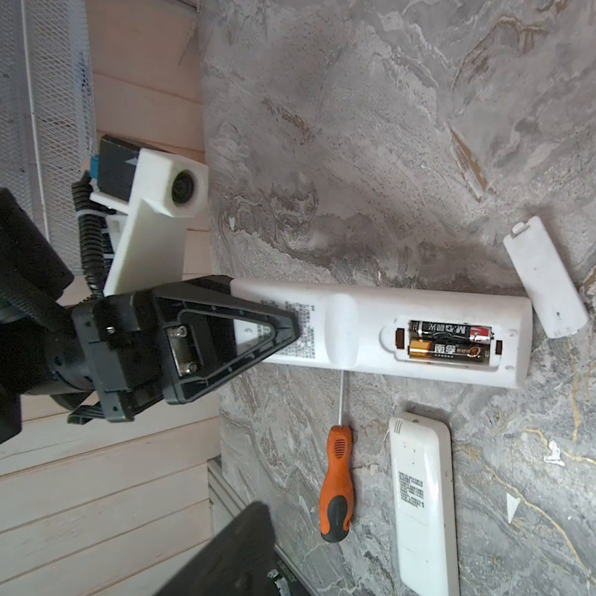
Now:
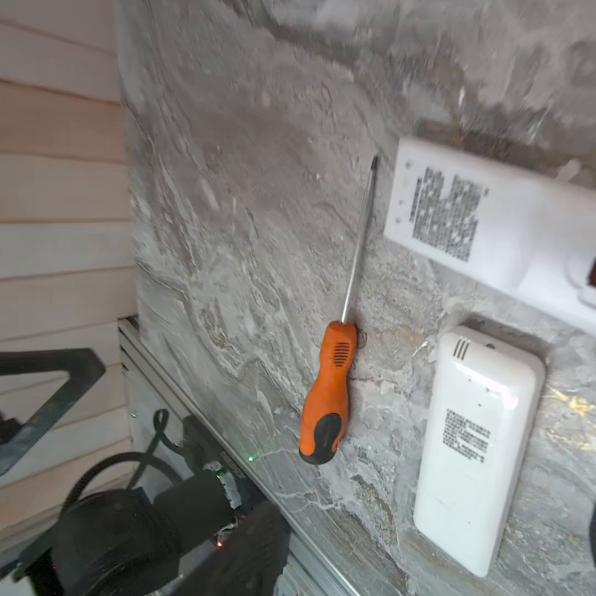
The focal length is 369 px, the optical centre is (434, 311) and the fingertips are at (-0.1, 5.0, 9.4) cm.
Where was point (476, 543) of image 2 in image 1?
[436, 580]
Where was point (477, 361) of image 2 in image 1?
[407, 432]
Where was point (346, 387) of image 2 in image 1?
[349, 475]
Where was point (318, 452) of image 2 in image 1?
[333, 531]
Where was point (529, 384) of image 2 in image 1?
[436, 440]
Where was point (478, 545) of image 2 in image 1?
[438, 582]
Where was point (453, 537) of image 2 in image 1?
[423, 581]
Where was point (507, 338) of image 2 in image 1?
[427, 414]
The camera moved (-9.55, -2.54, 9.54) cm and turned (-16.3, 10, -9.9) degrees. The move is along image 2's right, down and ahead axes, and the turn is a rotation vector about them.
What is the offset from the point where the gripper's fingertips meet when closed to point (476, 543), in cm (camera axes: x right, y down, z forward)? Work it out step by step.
Match in image 1: (436, 580)
Lens distortion: small
Without the rotation = (436, 580) rotated by (16.3, -10, 9.9) degrees = (343, 440)
Shift in x = 343 - 476 = -133 px
Pixels from centre = 343 - 434 = -91 px
Depth = (focal length * move right - pixels from centre * move ahead) / shift = (369 * (-9.55) - (-91) * 9.54) / (-133) = (-3523.95 - (-868.14)) / (-133) = -2655.81 / (-133) = 20.0 cm
Right of the camera ~ 2.3 cm
Down from the camera ~ 11.9 cm
Offset = (right, down, depth) - fingertips = (2.3, 11.9, 20.0) - (-0.1, 5.0, 9.4) = (2.4, 6.9, 10.6) cm
Would the fingertips close on that exact spot? no
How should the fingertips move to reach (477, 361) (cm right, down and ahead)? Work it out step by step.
Match in image 1: (407, 432)
Lens distortion: small
Without the rotation = (407, 432) rotated by (16.3, -10, 9.9) degrees = (332, 313)
Shift in x = 332 - 477 = -145 px
Pixels from centre = 332 - 434 = -102 px
Depth = (focal length * move right - pixels from centre * move ahead) / shift = (369 * (-9.55) - (-102) * 9.54) / (-145) = (-3523.95 - (-973.08)) / (-145) = -2550.87 / (-145) = 17.6 cm
Right of the camera ~ 2.1 cm
Down from the camera ~ 2.2 cm
Offset = (right, down, depth) - fingertips = (2.1, 2.2, 17.6) - (-0.1, 5.0, 9.4) = (2.2, -2.8, 8.2) cm
Would the fingertips close on that exact spot? no
